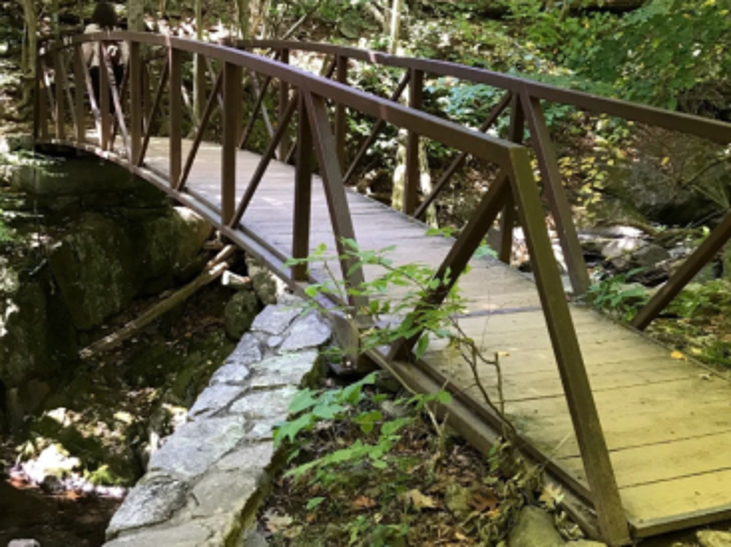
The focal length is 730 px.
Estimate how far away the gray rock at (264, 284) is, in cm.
683.2
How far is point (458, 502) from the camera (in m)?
2.536
